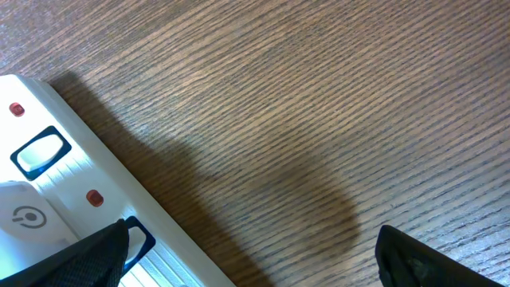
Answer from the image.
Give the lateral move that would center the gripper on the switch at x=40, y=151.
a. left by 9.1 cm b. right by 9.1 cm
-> a
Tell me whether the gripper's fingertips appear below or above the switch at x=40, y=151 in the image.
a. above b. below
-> b
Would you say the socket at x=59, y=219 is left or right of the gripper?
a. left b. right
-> a
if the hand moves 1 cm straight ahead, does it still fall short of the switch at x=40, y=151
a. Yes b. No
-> a
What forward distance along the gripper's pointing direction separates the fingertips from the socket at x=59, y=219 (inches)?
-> 0.2 in
